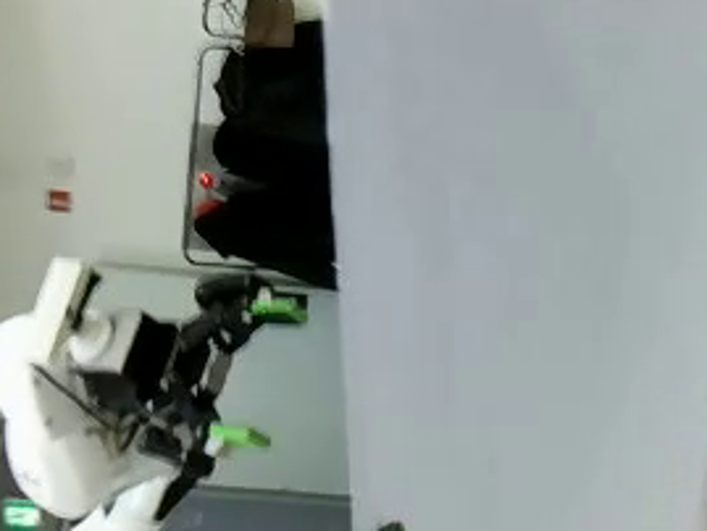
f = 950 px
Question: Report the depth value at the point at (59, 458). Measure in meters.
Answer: Around 0.736m.

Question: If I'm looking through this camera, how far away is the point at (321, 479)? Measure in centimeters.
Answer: Around 510.7cm.

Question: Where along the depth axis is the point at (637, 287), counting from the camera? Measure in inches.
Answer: About 5.9in from the camera.

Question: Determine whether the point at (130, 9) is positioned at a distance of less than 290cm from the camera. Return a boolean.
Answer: false

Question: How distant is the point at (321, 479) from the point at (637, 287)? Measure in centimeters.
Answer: About 509.8cm, straight-line.

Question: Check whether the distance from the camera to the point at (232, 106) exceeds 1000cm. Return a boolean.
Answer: false

